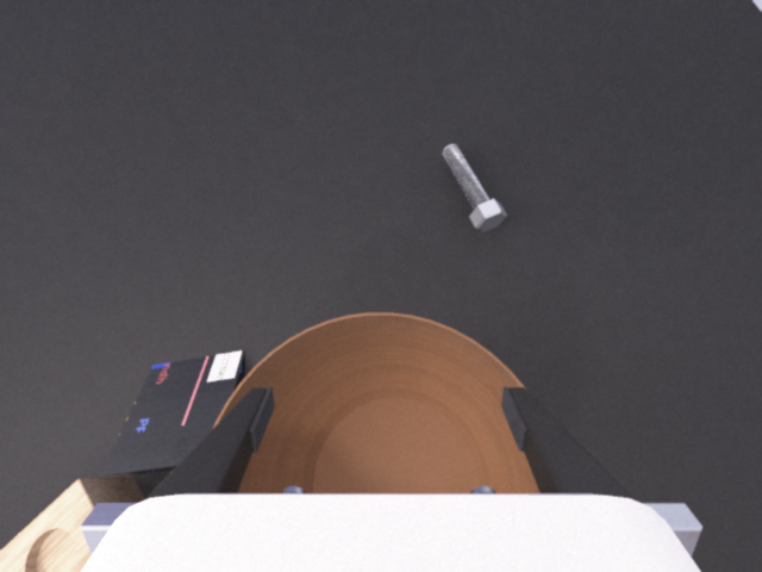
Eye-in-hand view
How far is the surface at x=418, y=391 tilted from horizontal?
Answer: 49°.
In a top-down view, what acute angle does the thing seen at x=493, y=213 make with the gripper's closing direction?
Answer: 70°.
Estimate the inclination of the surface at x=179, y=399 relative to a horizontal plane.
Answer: 26°.
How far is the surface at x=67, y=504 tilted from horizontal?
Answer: 0°.
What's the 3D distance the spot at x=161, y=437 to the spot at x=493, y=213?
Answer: 22.9 centimeters.
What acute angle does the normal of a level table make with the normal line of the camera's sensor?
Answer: 24°.
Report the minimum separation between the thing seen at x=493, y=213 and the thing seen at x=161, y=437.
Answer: 16.6 centimeters.
